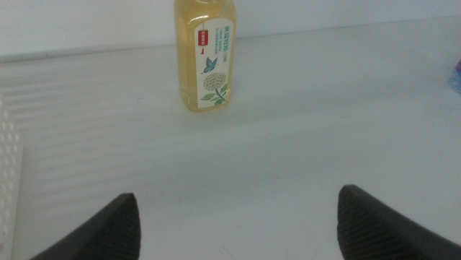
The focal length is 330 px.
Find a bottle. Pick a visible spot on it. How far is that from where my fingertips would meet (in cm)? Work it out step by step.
Where the fingertips would meet: pixel (244, 209), depth ≈ 11.9 cm
Bottle: pixel (205, 17), depth ≈ 31.8 cm
Ahead = object depth - fingertip depth = 31.8 - 11.9 = 19.9 cm
Right of the fingertips ≈ -3.1 cm
Down from the fingertips ≈ -13.9 cm
Total distance = sqrt(ahead^2 + right^2 + down^2) = sqrt(19.9^2 + (-3.1)^2 + (-13.9)^2) = 24.5 cm
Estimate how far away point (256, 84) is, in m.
0.467
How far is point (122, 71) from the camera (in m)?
0.469
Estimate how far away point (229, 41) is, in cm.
34.9
